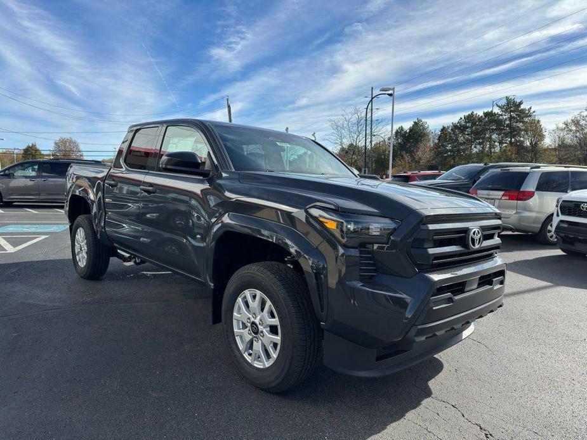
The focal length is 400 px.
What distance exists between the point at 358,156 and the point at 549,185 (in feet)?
82.7

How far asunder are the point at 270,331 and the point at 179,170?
5.01 feet

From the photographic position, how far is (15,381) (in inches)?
109

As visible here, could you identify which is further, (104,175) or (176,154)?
(104,175)

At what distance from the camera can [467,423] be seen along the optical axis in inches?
94.2

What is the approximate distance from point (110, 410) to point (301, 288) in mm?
1394

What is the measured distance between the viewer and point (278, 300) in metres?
2.44

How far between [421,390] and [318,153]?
8.19 ft

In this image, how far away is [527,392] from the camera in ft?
9.02

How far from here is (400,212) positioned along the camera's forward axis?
7.55ft

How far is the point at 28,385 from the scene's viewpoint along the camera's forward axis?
8.93 feet

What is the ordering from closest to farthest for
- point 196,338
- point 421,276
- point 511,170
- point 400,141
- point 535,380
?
1. point 421,276
2. point 535,380
3. point 196,338
4. point 511,170
5. point 400,141

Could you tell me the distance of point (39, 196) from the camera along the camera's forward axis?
595 inches

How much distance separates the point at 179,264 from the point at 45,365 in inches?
48.2

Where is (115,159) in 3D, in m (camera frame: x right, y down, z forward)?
(-2.08, -0.71, 4.66)

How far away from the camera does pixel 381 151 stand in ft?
175

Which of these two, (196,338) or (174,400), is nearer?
(174,400)

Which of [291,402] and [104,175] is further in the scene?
[104,175]

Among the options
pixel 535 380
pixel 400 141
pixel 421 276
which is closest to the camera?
pixel 421 276

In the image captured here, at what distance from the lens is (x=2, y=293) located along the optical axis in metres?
4.71

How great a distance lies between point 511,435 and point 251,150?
2.76 metres

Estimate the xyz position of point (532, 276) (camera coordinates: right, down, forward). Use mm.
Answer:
(3546, 835, 5910)

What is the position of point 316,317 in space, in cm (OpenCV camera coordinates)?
(14, 60, 242)
